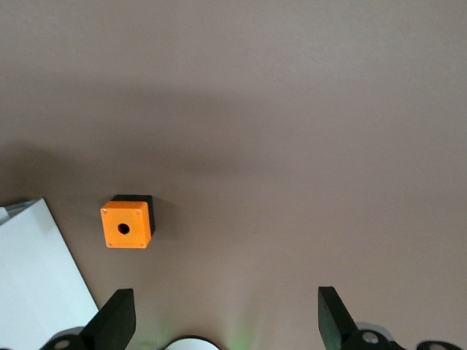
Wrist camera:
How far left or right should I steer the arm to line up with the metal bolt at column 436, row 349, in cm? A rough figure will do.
right by 7
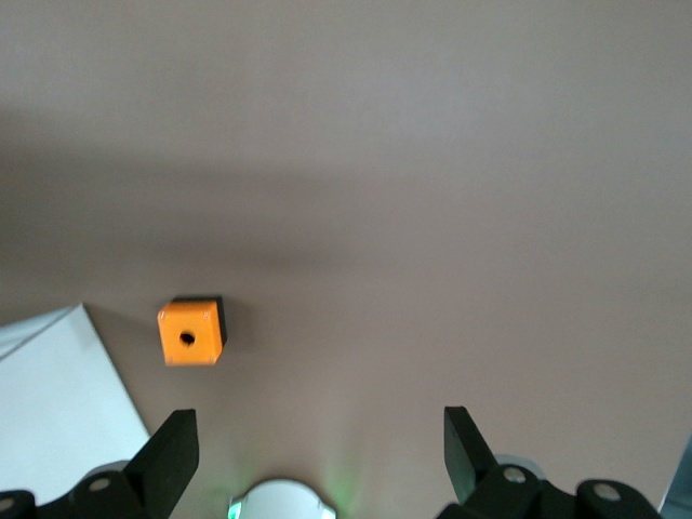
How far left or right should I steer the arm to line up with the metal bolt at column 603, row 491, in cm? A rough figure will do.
right by 7
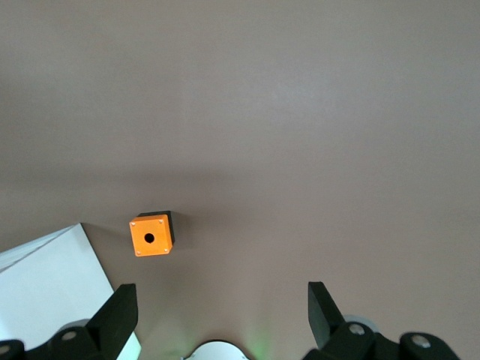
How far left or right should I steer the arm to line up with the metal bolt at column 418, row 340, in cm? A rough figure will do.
right by 7
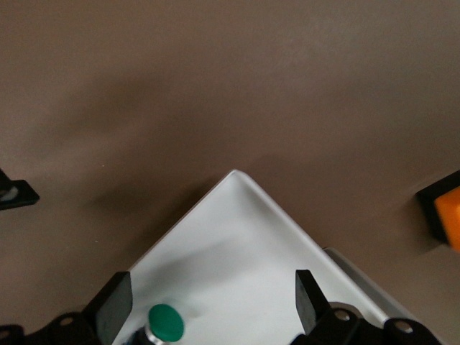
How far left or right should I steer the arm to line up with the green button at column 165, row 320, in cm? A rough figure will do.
left by 6
